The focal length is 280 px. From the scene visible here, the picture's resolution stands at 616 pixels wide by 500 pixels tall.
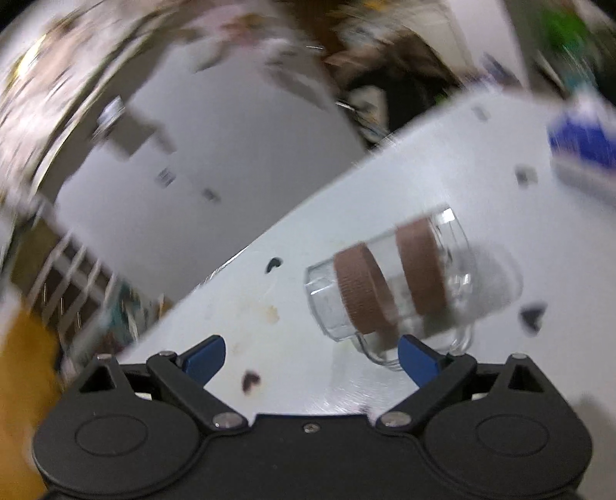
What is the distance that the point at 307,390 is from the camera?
23.5 cm

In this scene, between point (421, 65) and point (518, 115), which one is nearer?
point (518, 115)

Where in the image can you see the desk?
(404, 185)

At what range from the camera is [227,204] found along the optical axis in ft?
3.382

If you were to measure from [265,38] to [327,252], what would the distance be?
0.840 meters

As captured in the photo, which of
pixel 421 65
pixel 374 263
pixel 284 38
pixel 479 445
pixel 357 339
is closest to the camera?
pixel 479 445

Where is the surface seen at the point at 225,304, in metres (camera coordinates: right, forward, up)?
(-0.127, 0.394, -0.053)

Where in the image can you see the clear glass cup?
(389, 285)

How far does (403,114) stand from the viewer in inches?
35.94

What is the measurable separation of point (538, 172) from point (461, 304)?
0.183 meters

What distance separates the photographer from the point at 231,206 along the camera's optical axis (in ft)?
3.412

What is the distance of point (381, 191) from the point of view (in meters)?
0.358

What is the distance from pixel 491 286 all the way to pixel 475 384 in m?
0.152

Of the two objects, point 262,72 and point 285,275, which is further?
point 262,72

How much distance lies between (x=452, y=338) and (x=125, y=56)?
1.106 m

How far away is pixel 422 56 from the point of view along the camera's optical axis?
2.632 ft

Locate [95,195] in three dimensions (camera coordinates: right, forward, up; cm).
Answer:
(-84.0, 83.5, 27.8)

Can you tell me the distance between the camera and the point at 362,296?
0.641 ft

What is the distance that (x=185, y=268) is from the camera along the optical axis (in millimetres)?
1124
